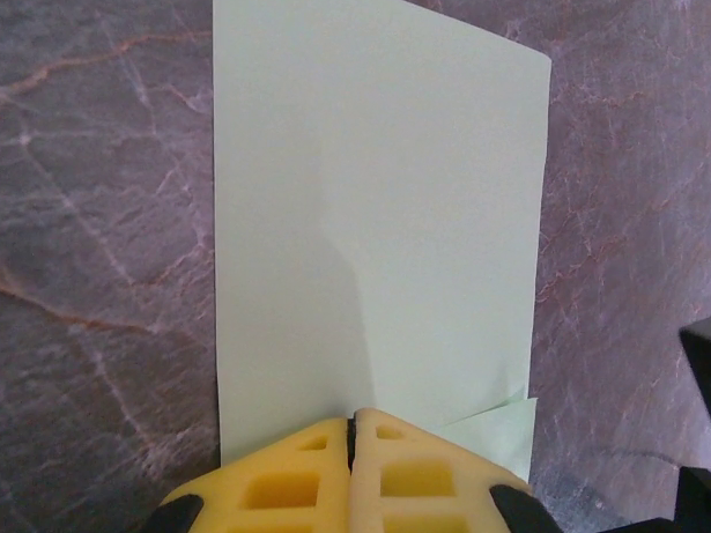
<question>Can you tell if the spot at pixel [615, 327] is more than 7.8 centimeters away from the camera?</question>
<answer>yes</answer>
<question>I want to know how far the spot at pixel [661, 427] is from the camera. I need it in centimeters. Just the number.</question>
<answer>24.7</answer>
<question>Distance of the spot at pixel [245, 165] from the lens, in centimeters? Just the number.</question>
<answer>7.7</answer>
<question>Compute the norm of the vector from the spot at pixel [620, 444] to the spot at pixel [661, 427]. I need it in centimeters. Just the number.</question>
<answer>6.3</answer>
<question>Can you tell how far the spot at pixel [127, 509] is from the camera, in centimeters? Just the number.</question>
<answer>6.8</answer>
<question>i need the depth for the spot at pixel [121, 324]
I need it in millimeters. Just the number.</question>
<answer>66</answer>
